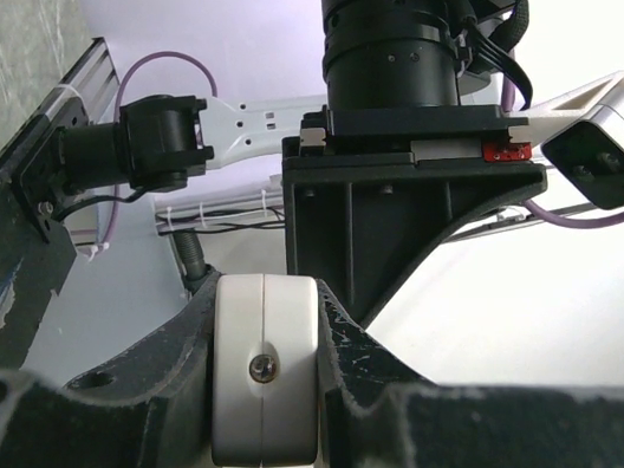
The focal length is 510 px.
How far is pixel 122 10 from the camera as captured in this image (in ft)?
2.239

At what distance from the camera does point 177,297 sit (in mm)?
930

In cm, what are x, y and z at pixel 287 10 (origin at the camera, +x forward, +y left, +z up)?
(70.1, 3.4, 31.2)

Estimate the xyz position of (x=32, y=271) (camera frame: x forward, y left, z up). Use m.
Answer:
(0.414, 0.231, -0.031)

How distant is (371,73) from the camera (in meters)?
0.204

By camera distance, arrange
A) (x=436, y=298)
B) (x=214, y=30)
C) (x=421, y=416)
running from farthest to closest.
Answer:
(x=436, y=298), (x=214, y=30), (x=421, y=416)

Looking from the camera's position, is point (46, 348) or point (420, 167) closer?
point (420, 167)

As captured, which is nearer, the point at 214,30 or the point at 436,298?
the point at 214,30

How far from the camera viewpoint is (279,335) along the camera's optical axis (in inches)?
3.71

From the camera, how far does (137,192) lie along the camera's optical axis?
1.518 feet

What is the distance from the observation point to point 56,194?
1.504 ft

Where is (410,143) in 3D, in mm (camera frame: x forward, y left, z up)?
(194, -37, 34)

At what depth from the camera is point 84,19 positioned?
65.3cm

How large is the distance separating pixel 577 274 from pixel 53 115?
106.7 centimetres

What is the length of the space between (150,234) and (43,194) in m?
0.368

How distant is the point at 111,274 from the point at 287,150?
18.63 inches

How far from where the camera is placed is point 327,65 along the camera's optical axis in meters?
0.221

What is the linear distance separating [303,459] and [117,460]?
0.047 metres

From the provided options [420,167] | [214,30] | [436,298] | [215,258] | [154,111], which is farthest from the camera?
[436,298]

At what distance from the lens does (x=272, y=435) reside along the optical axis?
9.0 centimetres

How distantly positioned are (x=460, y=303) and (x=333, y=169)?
1.039 m

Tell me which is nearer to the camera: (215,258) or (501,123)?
(501,123)

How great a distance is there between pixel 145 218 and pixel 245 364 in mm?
742
